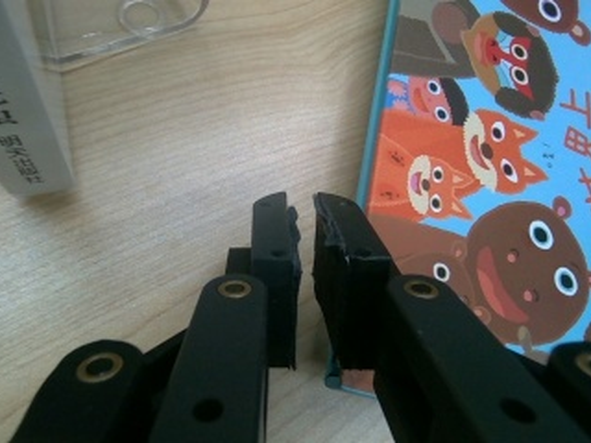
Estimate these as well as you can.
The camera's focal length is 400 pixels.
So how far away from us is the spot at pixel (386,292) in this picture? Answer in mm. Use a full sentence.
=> The camera's distance to the spot at pixel (386,292) comes out to 74 millimetres.
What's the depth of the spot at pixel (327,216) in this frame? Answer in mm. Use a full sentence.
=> The image puts the spot at pixel (327,216) at a depth of 92 millimetres.
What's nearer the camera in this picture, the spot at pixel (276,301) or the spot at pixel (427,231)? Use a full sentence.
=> The nearer to the camera, of the spot at pixel (276,301) and the spot at pixel (427,231), is the spot at pixel (276,301).
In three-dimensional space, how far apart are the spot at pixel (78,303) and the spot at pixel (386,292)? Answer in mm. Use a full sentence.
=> The actual distance between the spot at pixel (78,303) and the spot at pixel (386,292) is close to 78 millimetres.
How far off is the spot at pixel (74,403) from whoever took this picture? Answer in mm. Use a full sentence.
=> The spot at pixel (74,403) lies at roughly 49 millimetres from the camera.
